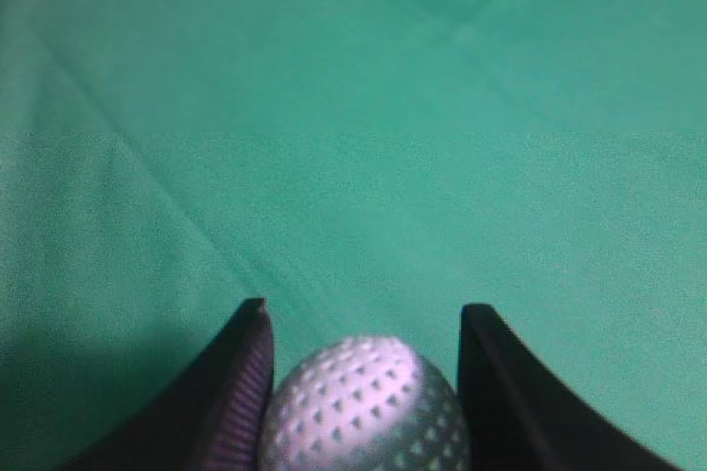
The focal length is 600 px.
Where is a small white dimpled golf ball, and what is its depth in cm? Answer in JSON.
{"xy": [366, 411], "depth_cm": 9.7}
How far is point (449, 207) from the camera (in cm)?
28.6
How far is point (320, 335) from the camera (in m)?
0.265
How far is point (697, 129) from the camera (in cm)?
28.5
